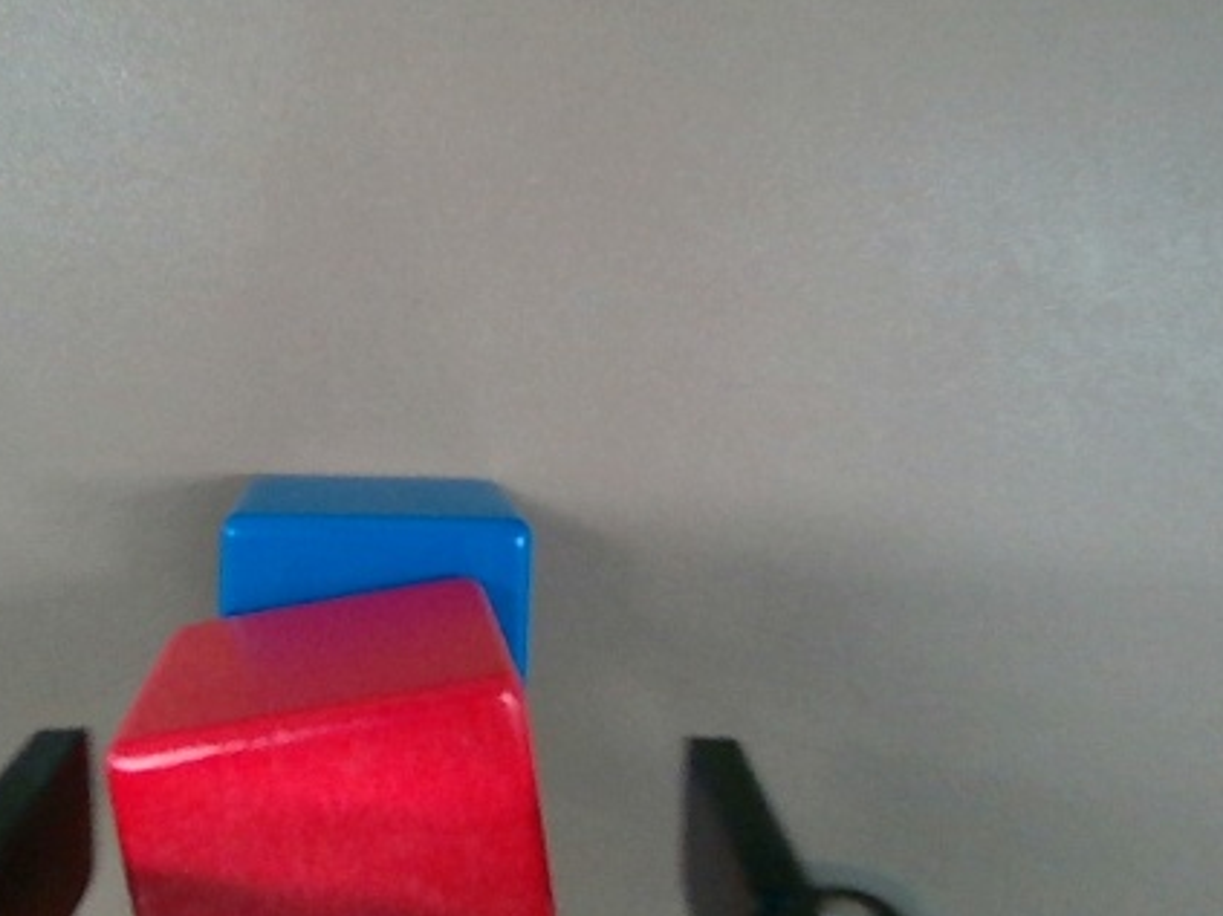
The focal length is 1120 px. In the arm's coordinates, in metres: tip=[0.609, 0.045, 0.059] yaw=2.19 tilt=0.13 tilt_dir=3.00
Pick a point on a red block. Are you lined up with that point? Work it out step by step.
Red block: pixel (336, 842)
Going straight down, the gripper lands at: (399, 775)
Error right in the picture ≈ -0.008 m
Error up in the picture ≈ 0.006 m (as if seen from straight overhead; perspective puts the point's pixel below the landing spot)
Picture right, in the arm's axes = (cos(yaw), sin(yaw)) = (cos(2.19), sin(2.19)) = (-0.580, 0.814)
Picture up, in the arm's axes = (-sin(yaw), cos(yaw)) = (-0.814, -0.580)
Move = error right * picture right + error up * picture up = -0.008 * (-0.580, 0.814) + 0.006 * (-0.814, -0.580) = (0.000, -0.010) m
Target = tip + move = (0.609, 0.045) + (0.000, -0.010) = (0.609, 0.035) m
Distance to move = sqrt(0.000^2 + (-0.010)^2) = 0.010 m
Lined up (within 0.02 m)? 0.010 < 0.02, so yes
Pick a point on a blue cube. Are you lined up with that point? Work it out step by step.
Blue cube: pixel (380, 553)
Going straight down, the gripper lands at: (399, 775)
Error right in the picture ≈ -0.002 m
Error up in the picture ≈ 0.031 m
Picture right, in the arm's axes = (cos(yaw), sin(yaw)) = (cos(2.19), sin(2.19)) = (-0.580, 0.814)
Picture up, in the arm's axes = (-sin(yaw), cos(yaw)) = (-0.814, -0.580)
Move = error right * picture right + error up * picture up = -0.002 * (-0.580, 0.814) + 0.031 * (-0.814, -0.580) = (-0.024, -0.020) m
Target = tip + move = (0.609, 0.045) + (-0.024, -0.020) = (0.585, 0.025) m
Distance to move = sqrt((-0.024)^2 + (-0.020)^2) = 0.031 m
Lined up (within 0.02 m)? 0.031 >= 0.02, so no
